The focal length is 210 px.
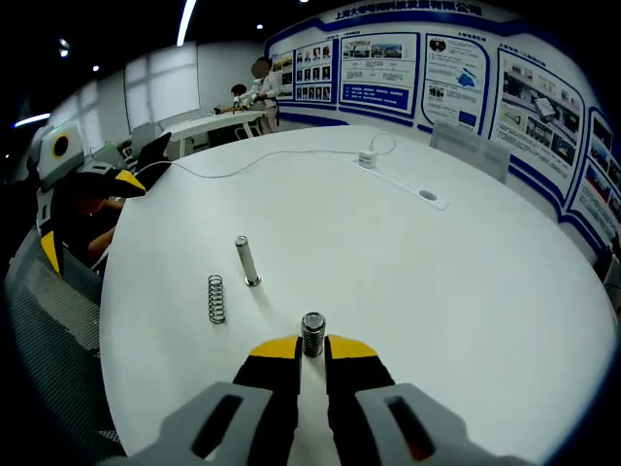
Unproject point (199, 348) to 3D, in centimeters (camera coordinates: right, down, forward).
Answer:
(-10.4, 9.8, 14.4)

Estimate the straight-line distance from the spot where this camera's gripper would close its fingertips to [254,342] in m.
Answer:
0.07

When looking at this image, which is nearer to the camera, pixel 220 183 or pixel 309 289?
pixel 309 289

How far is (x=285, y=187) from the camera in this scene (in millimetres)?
371

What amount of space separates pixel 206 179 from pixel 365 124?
8.145ft

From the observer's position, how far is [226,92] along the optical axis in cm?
318.7

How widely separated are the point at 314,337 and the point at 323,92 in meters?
3.32

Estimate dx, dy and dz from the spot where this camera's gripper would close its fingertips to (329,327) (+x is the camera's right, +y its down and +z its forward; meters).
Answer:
(0.009, 0.017, 0.045)

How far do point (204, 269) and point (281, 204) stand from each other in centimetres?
16.3

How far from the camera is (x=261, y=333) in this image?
163mm

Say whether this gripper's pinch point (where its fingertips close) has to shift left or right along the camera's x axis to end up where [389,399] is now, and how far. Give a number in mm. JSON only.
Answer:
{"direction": "right", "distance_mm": 20}

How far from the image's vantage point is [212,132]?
104.72 inches

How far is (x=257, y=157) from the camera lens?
516 mm

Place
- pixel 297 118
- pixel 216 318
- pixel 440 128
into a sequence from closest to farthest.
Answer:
pixel 216 318
pixel 440 128
pixel 297 118

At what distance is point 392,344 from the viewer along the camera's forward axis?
6.13 inches

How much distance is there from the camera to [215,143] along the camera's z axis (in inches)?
110.55

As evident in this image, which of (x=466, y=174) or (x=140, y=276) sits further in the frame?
(x=466, y=174)

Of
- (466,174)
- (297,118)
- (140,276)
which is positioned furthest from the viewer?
(297,118)

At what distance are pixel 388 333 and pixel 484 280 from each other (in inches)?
6.80

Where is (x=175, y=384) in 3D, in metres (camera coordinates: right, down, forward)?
(-0.120, 0.125, 0.111)

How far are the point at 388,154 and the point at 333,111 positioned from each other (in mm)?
2589

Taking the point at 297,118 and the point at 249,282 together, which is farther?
the point at 297,118

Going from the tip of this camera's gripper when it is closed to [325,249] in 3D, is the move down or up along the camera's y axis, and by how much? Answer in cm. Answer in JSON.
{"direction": "up", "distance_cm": 5.1}

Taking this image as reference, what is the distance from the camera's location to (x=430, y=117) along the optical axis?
157.2cm

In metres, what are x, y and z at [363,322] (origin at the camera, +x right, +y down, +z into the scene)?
(0.045, 0.076, 0.173)

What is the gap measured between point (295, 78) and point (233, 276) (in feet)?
12.85

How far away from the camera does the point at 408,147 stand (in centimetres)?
71.0
